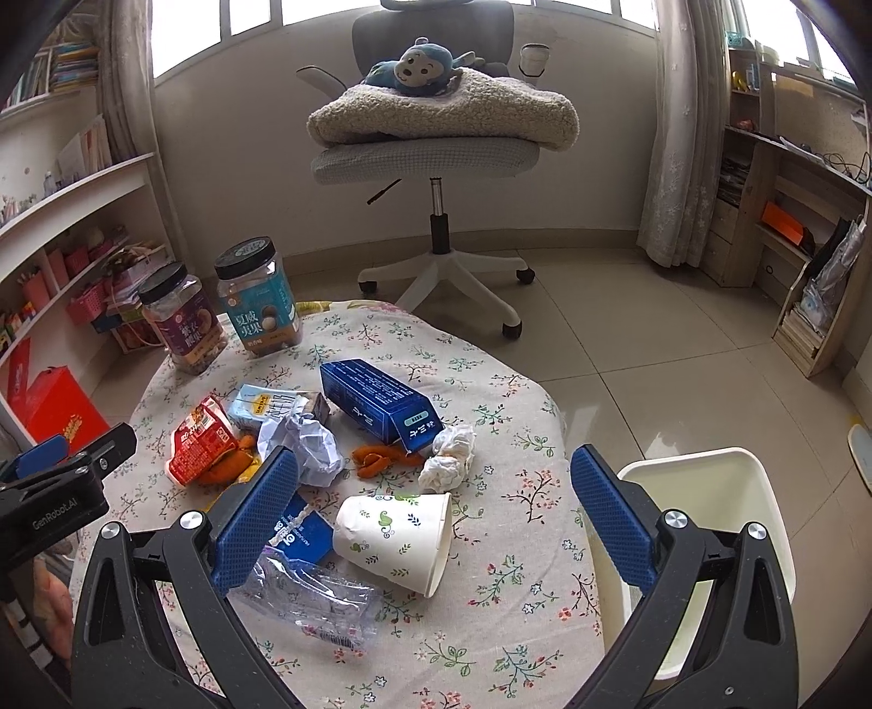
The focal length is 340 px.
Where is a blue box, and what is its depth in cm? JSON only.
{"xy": [380, 402], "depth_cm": 30.8}
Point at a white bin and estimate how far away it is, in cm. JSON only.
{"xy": [713, 473], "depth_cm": 27.4}
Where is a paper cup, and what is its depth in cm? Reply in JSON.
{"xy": [398, 538], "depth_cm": 21.2}
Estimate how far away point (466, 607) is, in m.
0.207
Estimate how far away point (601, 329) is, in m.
0.885
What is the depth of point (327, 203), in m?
1.160
